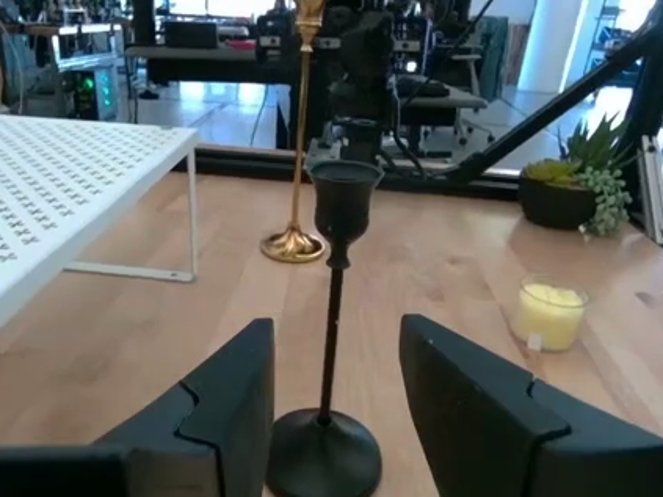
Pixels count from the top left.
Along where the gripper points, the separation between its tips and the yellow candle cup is 244 mm.
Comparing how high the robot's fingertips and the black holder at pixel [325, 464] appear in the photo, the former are higher.
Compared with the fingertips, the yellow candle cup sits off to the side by 187 mm right.
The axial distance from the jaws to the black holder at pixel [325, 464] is 116 mm.
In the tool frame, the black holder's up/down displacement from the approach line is 145 mm down.
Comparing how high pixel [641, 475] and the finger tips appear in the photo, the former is lower.
